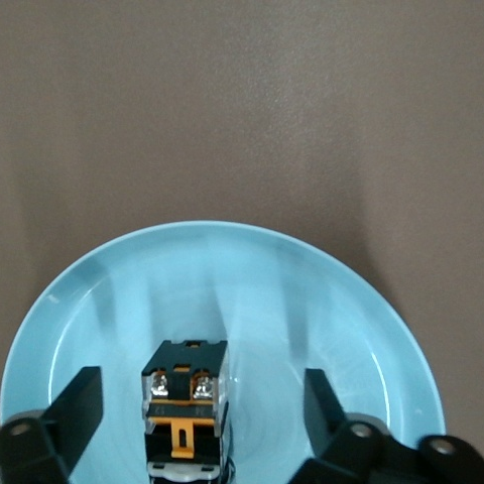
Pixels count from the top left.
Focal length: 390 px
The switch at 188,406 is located 20 millimeters from the end effector's fingertips.
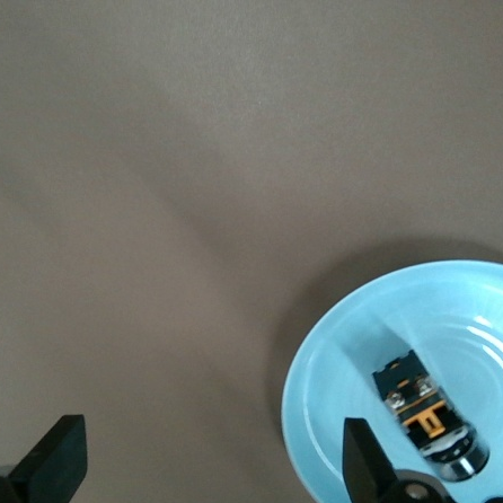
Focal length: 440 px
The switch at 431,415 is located 130 millimeters from the end effector's fingertips.
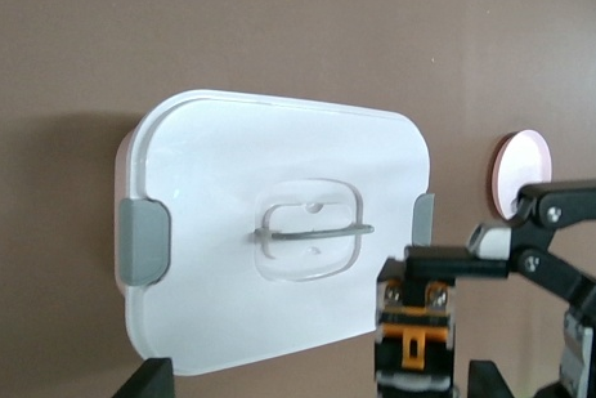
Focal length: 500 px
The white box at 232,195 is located 276 millimeters from the end effector's fingertips.
